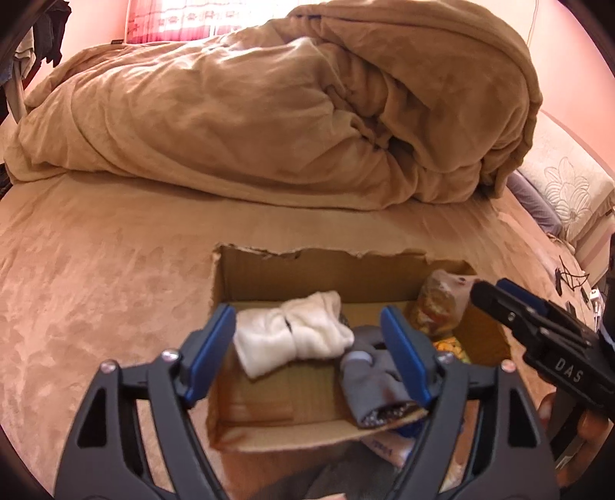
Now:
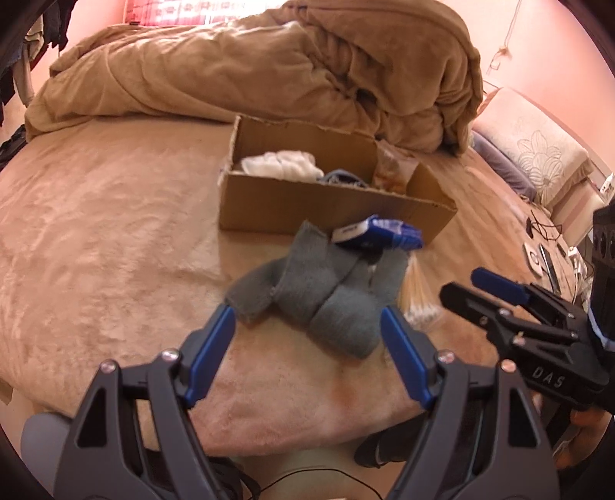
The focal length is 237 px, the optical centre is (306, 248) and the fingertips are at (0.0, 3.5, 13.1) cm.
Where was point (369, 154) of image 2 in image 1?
[415, 276]
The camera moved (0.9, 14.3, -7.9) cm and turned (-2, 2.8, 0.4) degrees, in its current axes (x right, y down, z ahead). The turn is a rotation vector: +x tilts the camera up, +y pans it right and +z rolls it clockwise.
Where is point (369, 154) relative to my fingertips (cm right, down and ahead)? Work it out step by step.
Match in image 1: (415, 276)
Lens distortion: too large to triangulate
Estimated depth ≈ 29.2 cm
Right of the camera ≈ 8.5 cm
Down from the camera ≈ -12.7 cm
From the fingertips = (right, down, depth) - fingertips = (8.5, -12.7, 29.2) - (0.0, 3.5, 13.1) = (8.5, -16.2, 16.1) cm
Would the fingertips close on that exact spot? no
